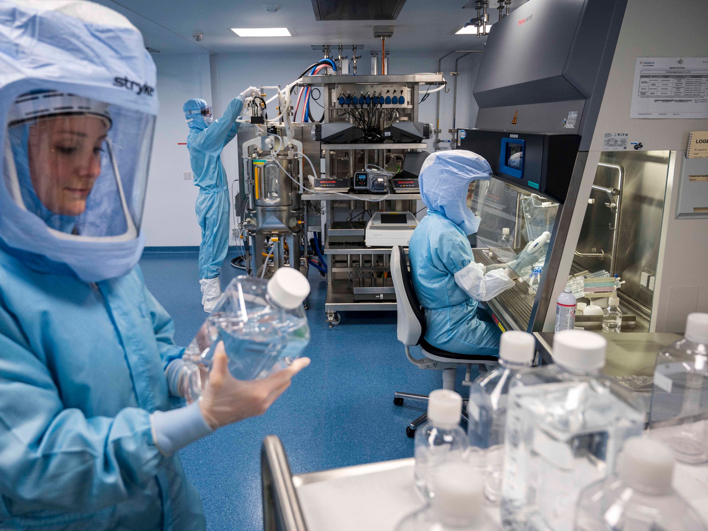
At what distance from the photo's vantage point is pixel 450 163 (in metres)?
2.44

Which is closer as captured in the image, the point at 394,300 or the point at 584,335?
the point at 584,335

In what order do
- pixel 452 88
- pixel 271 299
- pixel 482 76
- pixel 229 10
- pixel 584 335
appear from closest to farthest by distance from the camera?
pixel 584 335 → pixel 271 299 → pixel 482 76 → pixel 229 10 → pixel 452 88

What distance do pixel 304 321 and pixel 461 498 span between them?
16.7 inches

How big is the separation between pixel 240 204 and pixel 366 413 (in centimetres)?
320

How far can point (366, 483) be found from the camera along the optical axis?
882mm

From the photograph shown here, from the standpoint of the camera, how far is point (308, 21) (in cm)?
422

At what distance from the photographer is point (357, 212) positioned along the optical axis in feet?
15.5

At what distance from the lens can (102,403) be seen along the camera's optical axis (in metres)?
0.87

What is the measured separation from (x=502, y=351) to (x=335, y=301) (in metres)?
3.26

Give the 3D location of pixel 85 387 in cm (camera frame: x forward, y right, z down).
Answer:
(84, -46, 21)

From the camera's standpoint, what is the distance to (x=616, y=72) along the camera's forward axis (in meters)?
1.48

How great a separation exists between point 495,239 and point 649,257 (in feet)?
4.57

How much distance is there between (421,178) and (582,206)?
1.13m

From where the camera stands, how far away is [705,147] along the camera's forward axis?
152 cm

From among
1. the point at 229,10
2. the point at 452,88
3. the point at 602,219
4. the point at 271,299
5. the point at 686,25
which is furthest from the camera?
the point at 452,88

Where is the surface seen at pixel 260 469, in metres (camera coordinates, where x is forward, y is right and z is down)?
(1.11, -0.21, 0.45)

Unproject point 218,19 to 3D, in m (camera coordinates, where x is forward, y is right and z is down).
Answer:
(4.09, -1.12, -2.03)

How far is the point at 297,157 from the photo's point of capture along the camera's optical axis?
14.4ft

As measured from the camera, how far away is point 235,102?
3.98 metres

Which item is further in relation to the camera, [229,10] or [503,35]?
[229,10]

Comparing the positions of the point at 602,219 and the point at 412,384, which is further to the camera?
the point at 412,384

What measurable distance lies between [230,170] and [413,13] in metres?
3.11
